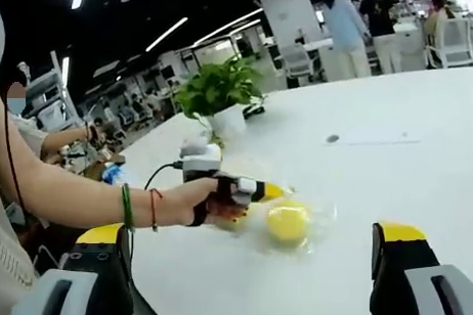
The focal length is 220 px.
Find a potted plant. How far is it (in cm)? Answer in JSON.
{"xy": [215, 94], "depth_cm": 76.0}
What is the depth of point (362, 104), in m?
0.716
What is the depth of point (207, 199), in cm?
33.1
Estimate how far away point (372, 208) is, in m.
0.332
